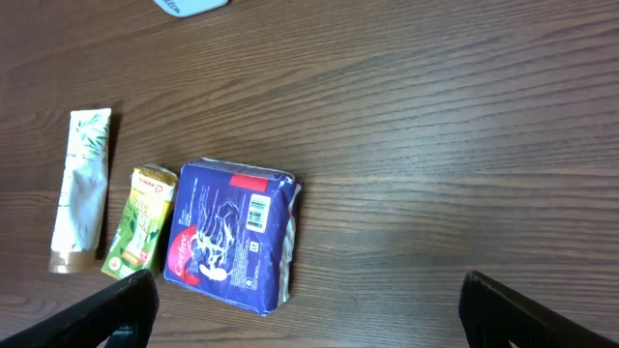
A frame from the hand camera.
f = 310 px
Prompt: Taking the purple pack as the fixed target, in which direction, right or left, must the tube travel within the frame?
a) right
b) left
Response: a

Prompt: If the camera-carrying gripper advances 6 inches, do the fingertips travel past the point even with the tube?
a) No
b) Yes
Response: a

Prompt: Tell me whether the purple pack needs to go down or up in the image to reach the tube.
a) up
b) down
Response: a

